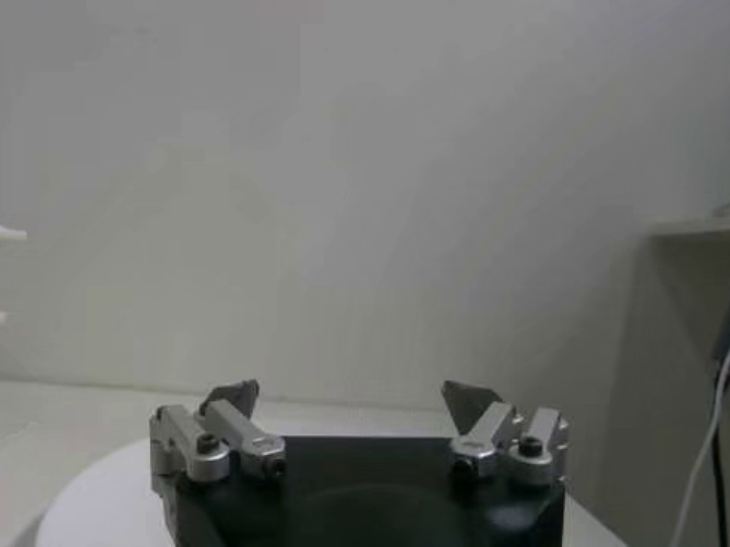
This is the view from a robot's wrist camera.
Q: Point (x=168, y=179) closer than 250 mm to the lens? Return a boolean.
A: False
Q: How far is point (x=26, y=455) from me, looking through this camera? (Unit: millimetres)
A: 385 mm.
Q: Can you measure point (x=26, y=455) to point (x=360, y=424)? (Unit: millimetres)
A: 332 mm.
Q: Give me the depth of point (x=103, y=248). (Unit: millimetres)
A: 606 mm.
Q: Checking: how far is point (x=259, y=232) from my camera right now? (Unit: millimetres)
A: 632 mm.
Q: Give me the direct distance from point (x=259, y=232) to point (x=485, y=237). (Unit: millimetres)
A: 305 mm.
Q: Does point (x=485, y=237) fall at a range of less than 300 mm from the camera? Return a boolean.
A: False
